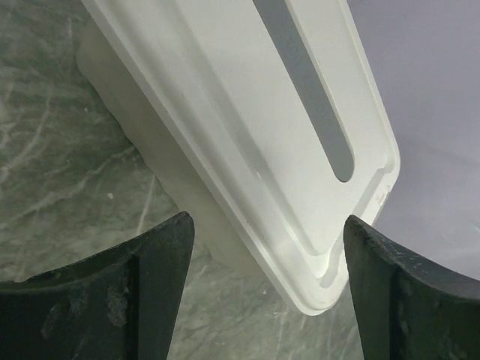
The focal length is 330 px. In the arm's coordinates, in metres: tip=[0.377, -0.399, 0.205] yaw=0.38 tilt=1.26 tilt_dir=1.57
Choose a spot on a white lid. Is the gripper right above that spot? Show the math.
White lid: pixel (194, 46)
Where the gripper would land: (101, 229)
Gap right in the image ≈ -0.024 m, ignoring height (the point only appears right of the landing spot because of the viewpoint)
Gap up in the image ≈ 0.090 m
Image right, in the arm's axes = (cos(yaw), sin(yaw)) = (cos(0.38), sin(0.38)) = (0.929, 0.371)
Image up, in the arm's axes = (-sin(yaw), cos(yaw)) = (-0.371, 0.929)
Move = gap right * image right + gap up * image up = -0.024 * (0.929, 0.371) + 0.090 * (-0.371, 0.929) = (-0.056, 0.075) m
New position = tip + move = (0.377, -0.399) + (-0.056, 0.075) = (0.321, -0.324) m
Distance to move = sqrt((-0.056)^2 + 0.075^2) = 0.094 m
Lined up (within 0.02 m)? 0.094 >= 0.02, so no
